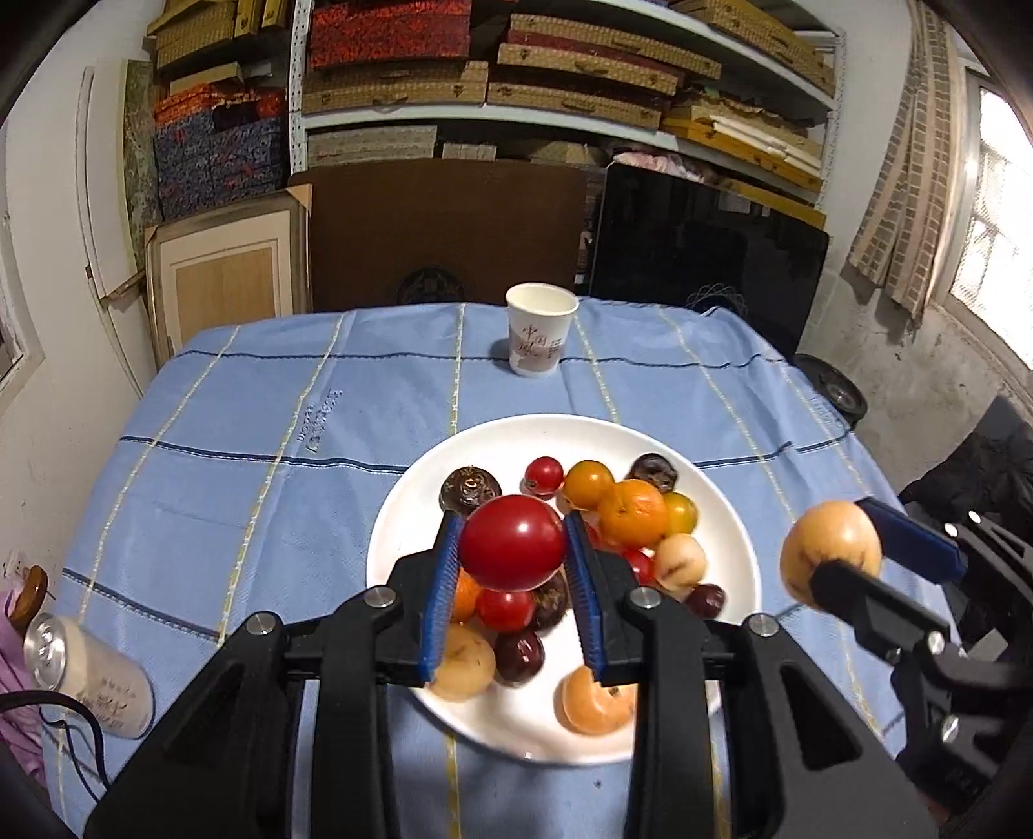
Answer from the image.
Grasp planning: width of the paper cup at (541, 336)? around 6.2 cm
Which of the red tomato at (512, 543) and the paper cup at (541, 336) is at the greater distance from the camera? the paper cup
Teleop here, how wide is the red tomato at (512, 543) so I can set the jaws? around 3.0 cm
Estimate the actual length of the paper cup at (541, 336). around 10.0 cm
Camera-wise, the blue checked tablecloth at (259, 452) or the white plate at (724, 510), which is closer? the white plate
